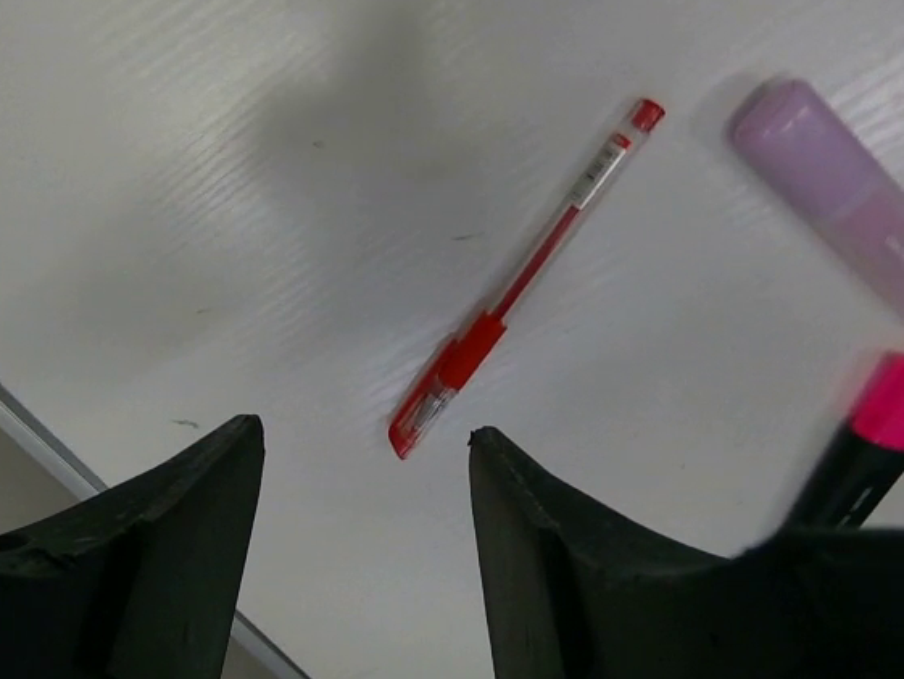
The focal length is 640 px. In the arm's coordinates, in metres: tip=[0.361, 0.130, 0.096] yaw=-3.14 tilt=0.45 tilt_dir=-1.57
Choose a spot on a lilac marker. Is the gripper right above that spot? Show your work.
Lilac marker: pixel (824, 173)
Going straight down, the gripper lands at: (372, 313)
Gap right in the picture ≈ 0.138 m
Gap up in the picture ≈ 0.052 m
Picture right, in the arm's axes = (cos(yaw), sin(yaw)) = (cos(-3.14), sin(-3.14)) = (-1.000, -0.002)
Picture up, in the arm's axes = (-sin(yaw), cos(yaw)) = (0.002, -1.000)
Move = gap right × picture right + gap up × picture up = 0.138 × (-1.000, -0.002) + 0.052 × (0.002, -1.000) = (-0.138, -0.052) m
Target = tip + move = (0.361, 0.130) + (-0.138, -0.052) = (0.223, 0.078) m
Length of the move = √((-0.138)² + (-0.052)²) = 0.147 m
Lined up (within 0.02 m)? 0.147 ≥ 0.02, so no
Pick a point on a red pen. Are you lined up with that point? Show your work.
Red pen: pixel (526, 281)
Going straight down, the gripper lands at: (372, 313)
Gap right in the picture ≈ 0.053 m
Gap up in the picture ≈ 0.012 m
Picture right, in the arm's axes = (cos(yaw), sin(yaw)) = (cos(-3.14), sin(-3.14)) = (-1.000, -0.002)
Picture up, in the arm's axes = (-sin(yaw), cos(yaw)) = (0.002, -1.000)
Move = gap right × picture right + gap up × picture up = 0.053 × (-1.000, -0.002) + 0.012 × (0.002, -1.000) = (-0.053, -0.012) m
Target = tip + move = (0.361, 0.130) + (-0.053, -0.012) = (0.308, 0.118) m
Length of the move = √((-0.053)² + (-0.012)²) = 0.054 m
Lined up (within 0.02 m)? 0.054 ≥ 0.02, so no
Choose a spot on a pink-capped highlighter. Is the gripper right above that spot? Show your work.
Pink-capped highlighter: pixel (864, 441)
Going straight down, the gripper lands at: (372, 313)
Gap right in the picture ≈ 0.190 m
Gap up in the picture ≈ -0.048 m
Picture right, in the arm's axes = (cos(yaw), sin(yaw)) = (cos(-3.14), sin(-3.14)) = (-1.000, -0.002)
Picture up, in the arm's axes = (-sin(yaw), cos(yaw)) = (0.002, -1.000)
Move = gap right × picture right + gap up × picture up = 0.190 × (-1.000, -0.002) + (-0.048) × (0.002, -1.000) = (-0.190, 0.048) m
Target = tip + move = (0.361, 0.130) + (-0.190, 0.048) = (0.171, 0.178) m
Length of the move = √((-0.190)² + 0.048²) = 0.196 m
Lined up (within 0.02 m)? 0.196 ≥ 0.02, so no
